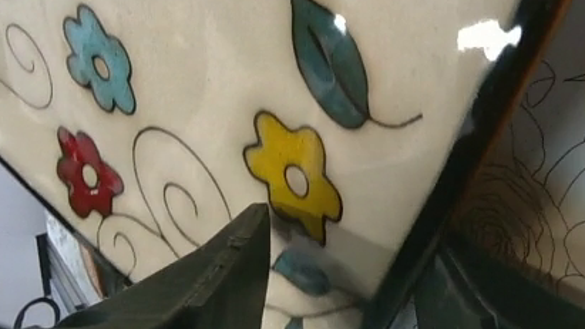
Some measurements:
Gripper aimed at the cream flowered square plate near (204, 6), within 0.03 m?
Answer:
No.
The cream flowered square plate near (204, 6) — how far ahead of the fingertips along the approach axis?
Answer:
For the fingertips to be even with the cream flowered square plate near (204, 6), the arm must advance 27 mm.
